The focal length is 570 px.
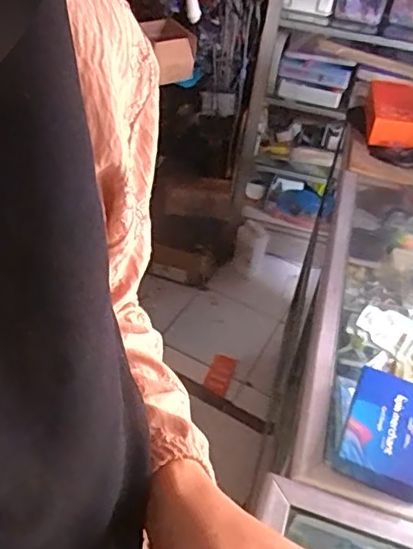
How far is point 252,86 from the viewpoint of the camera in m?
1.716

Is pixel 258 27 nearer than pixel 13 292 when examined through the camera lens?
No

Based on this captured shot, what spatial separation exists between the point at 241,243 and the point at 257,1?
32.99 inches

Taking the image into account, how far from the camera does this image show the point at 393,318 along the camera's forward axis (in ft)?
3.114

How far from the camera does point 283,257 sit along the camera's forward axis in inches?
88.12

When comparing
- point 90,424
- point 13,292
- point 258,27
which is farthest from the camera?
point 258,27

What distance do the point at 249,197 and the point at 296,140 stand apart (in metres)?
0.273

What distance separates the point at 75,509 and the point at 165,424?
97mm

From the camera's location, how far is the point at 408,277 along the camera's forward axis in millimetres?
1020

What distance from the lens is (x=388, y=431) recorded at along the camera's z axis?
593 millimetres

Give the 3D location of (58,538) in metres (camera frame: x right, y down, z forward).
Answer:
(-0.065, 0.116, 0.247)

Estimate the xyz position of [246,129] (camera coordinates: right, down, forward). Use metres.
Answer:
(0.127, -0.463, 1.814)

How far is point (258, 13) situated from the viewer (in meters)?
1.543

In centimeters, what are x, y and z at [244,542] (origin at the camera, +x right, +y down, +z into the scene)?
(1.7, 12.4, 26.1)

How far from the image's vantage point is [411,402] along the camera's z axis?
0.622 meters

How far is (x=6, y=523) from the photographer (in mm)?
214

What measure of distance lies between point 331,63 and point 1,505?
178.2 centimetres

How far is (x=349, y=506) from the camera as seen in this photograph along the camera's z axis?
0.563 m

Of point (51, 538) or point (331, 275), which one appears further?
point (331, 275)

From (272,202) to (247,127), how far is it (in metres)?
0.511

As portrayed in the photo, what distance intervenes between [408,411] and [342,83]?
54.26 inches

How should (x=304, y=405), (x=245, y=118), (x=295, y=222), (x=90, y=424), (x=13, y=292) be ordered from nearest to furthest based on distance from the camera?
(x=13, y=292) < (x=90, y=424) < (x=304, y=405) < (x=245, y=118) < (x=295, y=222)

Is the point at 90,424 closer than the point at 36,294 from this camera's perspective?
No
